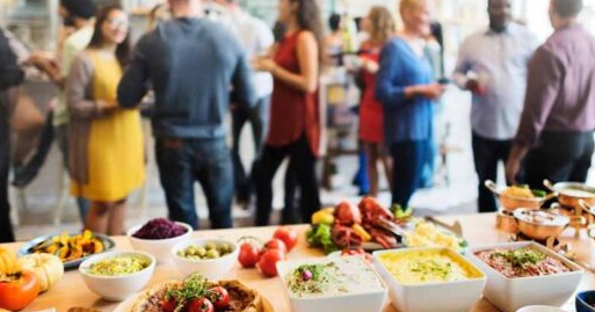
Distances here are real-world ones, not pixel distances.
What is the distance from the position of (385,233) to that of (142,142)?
2154 mm

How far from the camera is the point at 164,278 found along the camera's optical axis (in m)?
1.61

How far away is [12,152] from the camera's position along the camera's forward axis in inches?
142

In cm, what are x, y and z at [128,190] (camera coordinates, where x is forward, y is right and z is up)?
(360, -103, -21)

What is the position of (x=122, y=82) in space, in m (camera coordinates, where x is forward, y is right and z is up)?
(3.11, -0.92, 0.39)

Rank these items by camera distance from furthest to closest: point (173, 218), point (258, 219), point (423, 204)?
point (423, 204)
point (258, 219)
point (173, 218)

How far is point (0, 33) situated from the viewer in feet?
10.8

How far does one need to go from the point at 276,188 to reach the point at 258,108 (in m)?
0.89

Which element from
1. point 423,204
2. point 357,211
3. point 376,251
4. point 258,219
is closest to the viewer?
point 376,251

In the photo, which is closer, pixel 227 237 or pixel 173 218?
pixel 227 237

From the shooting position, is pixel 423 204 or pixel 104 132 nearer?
pixel 104 132

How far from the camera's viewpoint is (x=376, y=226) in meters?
1.88

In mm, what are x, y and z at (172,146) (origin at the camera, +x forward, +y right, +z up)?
(3126, -663, 50)

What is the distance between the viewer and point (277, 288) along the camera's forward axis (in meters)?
1.55

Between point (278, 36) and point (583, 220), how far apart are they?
2806 millimetres

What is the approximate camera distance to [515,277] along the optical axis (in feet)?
4.32

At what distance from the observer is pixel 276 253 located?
1.61 meters

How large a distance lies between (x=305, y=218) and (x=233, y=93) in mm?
1019

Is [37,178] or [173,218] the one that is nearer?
[173,218]

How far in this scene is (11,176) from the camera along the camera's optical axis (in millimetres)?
3718

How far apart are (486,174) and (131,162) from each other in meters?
2.27

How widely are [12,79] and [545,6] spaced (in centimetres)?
331

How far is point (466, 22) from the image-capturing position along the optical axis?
486cm
